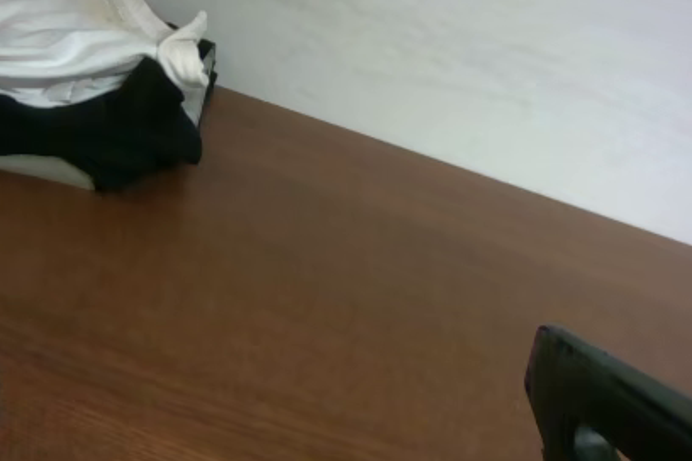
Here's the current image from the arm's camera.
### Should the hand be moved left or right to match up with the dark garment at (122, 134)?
Left

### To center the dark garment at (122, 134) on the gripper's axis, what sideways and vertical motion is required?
Left by 0.102 metres; down by 0.082 metres

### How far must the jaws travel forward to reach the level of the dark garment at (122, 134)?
Approx. 0.291 metres

